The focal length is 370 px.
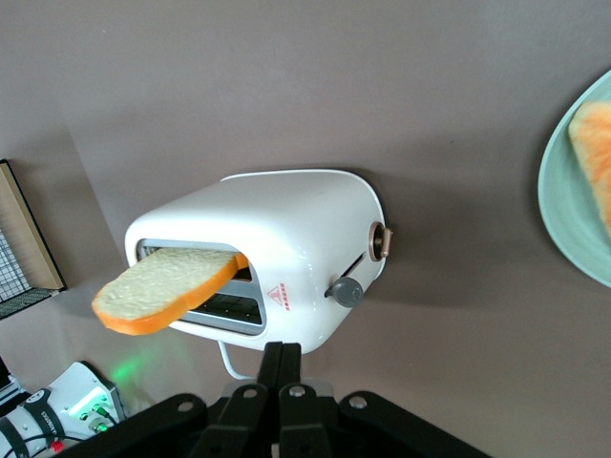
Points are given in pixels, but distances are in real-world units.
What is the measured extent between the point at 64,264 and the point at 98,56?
49.1 cm

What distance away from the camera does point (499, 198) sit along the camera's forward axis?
33.2cm

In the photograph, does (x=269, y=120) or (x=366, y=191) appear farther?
(x=269, y=120)

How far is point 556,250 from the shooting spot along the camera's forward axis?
0.325 metres

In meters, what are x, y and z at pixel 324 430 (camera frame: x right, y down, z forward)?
(0.003, 0.048, 0.087)

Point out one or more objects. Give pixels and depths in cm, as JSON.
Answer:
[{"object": "round knob", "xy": [379, 242], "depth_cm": 35.8}, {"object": "toaster button", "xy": [345, 291], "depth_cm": 27.4}]

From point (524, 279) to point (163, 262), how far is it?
337 mm

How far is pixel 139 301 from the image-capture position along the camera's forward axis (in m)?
0.283

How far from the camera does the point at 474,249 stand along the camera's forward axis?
0.360 m

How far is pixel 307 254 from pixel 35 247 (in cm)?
81.0

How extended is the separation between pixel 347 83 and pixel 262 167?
14.7cm

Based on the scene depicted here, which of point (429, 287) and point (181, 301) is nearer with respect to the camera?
point (181, 301)

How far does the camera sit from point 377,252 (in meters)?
0.359

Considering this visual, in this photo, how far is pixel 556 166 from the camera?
0.289m

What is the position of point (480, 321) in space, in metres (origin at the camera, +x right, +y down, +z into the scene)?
(0.179, 0.096, 0.383)

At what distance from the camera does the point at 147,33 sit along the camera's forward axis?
1.505 ft

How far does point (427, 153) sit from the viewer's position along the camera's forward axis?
1.143ft

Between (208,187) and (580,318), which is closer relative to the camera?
(580,318)
